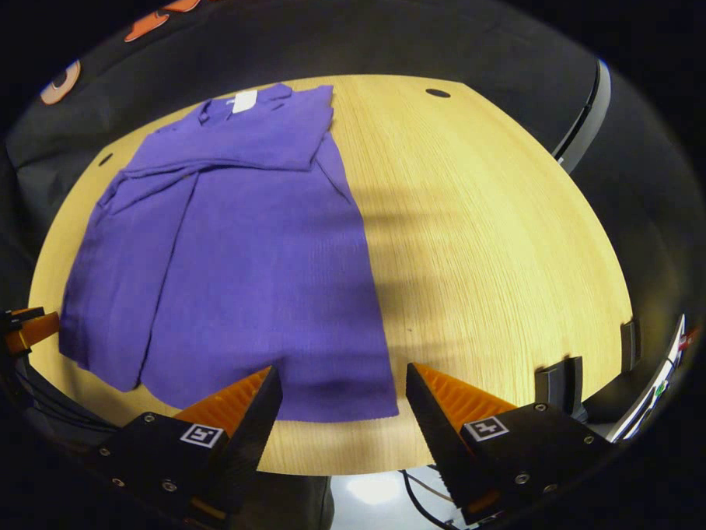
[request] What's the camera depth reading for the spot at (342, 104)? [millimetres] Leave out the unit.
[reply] 346
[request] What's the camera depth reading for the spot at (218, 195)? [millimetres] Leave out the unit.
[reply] 234
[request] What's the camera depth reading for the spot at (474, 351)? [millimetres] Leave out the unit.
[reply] 173
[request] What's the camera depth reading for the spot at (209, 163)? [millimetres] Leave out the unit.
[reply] 249
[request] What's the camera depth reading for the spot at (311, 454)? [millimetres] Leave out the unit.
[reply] 136
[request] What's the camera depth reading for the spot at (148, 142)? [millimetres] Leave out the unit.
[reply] 317
